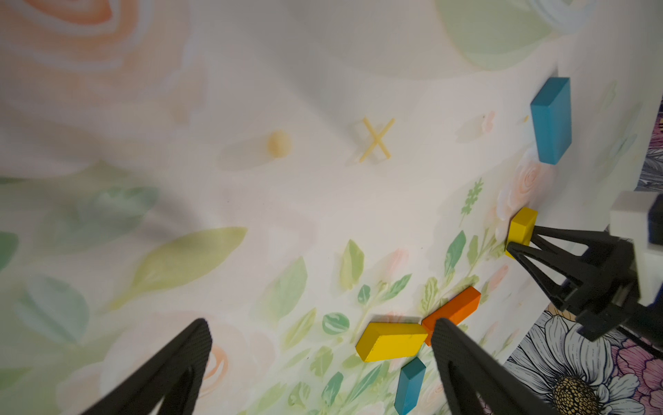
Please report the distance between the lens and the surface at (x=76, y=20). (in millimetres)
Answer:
Estimated at 71 mm.
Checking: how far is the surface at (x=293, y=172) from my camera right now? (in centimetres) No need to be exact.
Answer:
12 cm, roughly.
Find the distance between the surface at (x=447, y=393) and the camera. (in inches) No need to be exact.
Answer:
Somewhere near 4 in.
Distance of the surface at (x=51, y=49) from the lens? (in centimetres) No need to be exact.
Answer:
It's roughly 7 cm from the lens.
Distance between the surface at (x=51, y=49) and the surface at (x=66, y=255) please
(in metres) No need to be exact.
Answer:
roughly 0.07 m
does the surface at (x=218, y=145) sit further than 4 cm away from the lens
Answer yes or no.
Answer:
Yes.
